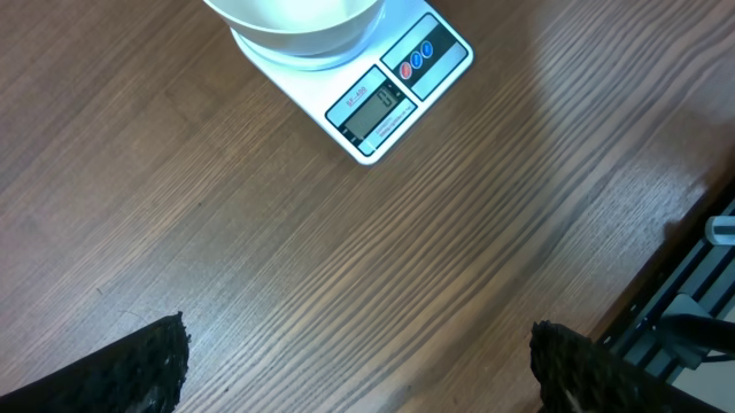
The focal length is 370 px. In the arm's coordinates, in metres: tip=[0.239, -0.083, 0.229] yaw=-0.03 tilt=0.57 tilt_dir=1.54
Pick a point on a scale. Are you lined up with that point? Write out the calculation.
Scale: pixel (365, 86)
Going straight down, the gripper lands at: (366, 275)
Offset right in the picture ≈ -0.002 m
Offset up in the picture ≈ 0.167 m
Picture right, in the arm's axes = (cos(yaw), sin(yaw)) = (cos(-0.03), sin(-0.03)) = (1.000, -0.030)
Picture up, in the arm's axes = (-sin(yaw), cos(yaw)) = (0.030, 1.000)
Move = offset right · picture right + offset up · picture up = -0.002 · (1.000, -0.030) + 0.167 · (0.030, 1.000) = (0.003, 0.167) m
Goal = tip + move = (0.239, -0.083) + (0.003, 0.167) = (0.242, 0.084) m
Distance to move = √(0.003² + 0.167²) = 0.167 m
Lined up (within 0.02 m)? 0.167 ≥ 0.02, so no
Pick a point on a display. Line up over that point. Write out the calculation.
Display: pixel (381, 102)
Going straight down, the gripper lands at: (366, 275)
Offset right in the picture ≈ 0.012 m
Offset up in the picture ≈ 0.153 m
Picture right, in the arm's axes = (cos(yaw), sin(yaw)) = (cos(-0.03), sin(-0.03)) = (1.000, -0.030)
Picture up, in the arm's axes = (-sin(yaw), cos(yaw)) = (0.030, 1.000)
Move = offset right · picture right + offset up · picture up = 0.012 · (1.000, -0.030) + 0.153 · (0.030, 1.000) = (0.017, 0.153) m
Goal = tip + move = (0.239, -0.083) + (0.017, 0.153) = (0.256, 0.070) m
Distance to move = √(0.017² + 0.153²) = 0.154 m
Lined up already (within 0.02 m)? 0.154 ≥ 0.02, so no
